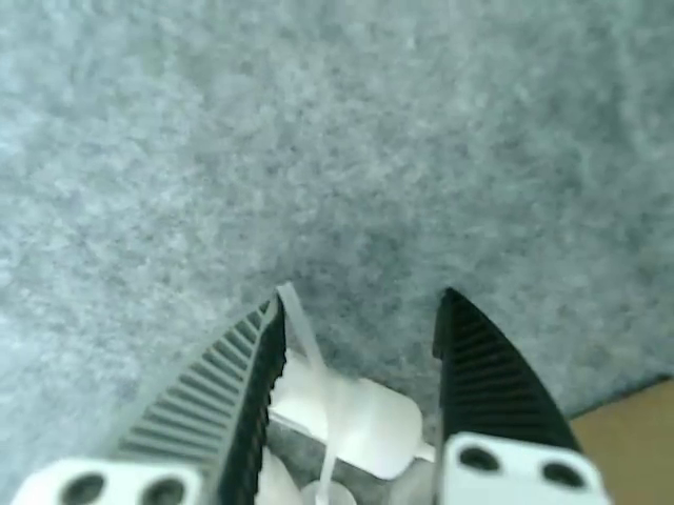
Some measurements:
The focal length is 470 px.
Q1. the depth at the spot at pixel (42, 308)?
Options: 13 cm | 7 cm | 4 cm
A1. 13 cm

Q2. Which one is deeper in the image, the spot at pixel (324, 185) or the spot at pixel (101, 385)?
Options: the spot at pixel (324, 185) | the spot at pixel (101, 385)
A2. the spot at pixel (101, 385)

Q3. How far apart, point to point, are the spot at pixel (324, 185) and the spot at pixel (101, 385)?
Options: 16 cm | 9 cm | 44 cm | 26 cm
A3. 9 cm

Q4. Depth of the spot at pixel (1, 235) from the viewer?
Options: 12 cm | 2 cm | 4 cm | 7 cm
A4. 12 cm

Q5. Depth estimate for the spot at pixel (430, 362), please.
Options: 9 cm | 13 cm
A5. 13 cm

